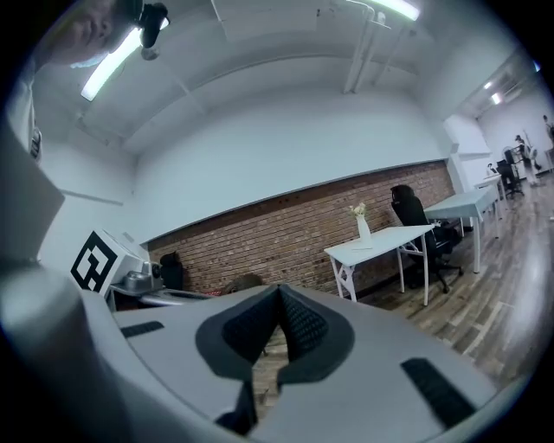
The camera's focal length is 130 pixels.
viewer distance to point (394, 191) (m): 1.1
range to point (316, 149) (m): 1.4
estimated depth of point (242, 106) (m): 1.5
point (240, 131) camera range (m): 1.5
